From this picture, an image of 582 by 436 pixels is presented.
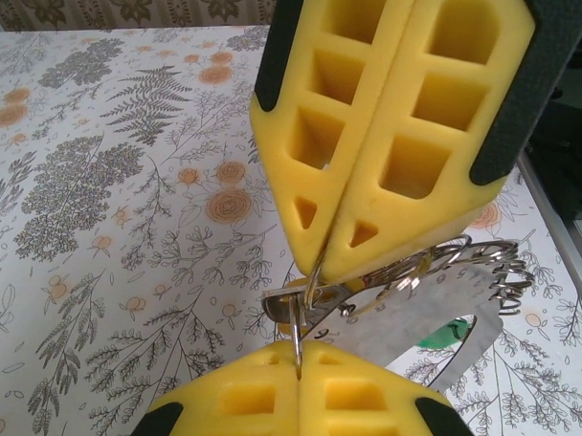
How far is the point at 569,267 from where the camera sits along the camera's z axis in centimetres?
26.6

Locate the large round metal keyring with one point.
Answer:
(297,327)

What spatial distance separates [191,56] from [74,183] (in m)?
0.24

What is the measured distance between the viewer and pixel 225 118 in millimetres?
399

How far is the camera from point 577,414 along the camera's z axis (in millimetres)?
206

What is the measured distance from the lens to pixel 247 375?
73mm

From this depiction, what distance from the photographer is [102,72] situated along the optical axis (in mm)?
475

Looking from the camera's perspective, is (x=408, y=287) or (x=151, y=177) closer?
(x=408, y=287)

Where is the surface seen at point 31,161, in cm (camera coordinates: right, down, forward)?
(-26.0, -5.7, 37.0)

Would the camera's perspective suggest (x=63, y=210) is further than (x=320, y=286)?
Yes

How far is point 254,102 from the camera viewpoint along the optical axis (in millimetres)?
77

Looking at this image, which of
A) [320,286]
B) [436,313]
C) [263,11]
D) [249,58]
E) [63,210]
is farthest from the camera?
[263,11]

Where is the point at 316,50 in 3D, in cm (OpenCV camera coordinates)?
(0.5, -3.2, 7.1)

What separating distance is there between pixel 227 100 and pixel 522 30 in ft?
1.28

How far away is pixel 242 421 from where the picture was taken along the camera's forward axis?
5.9 cm

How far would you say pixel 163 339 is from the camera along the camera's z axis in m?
0.25

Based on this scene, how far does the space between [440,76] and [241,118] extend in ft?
1.16

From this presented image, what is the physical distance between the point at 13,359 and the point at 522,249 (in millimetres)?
364
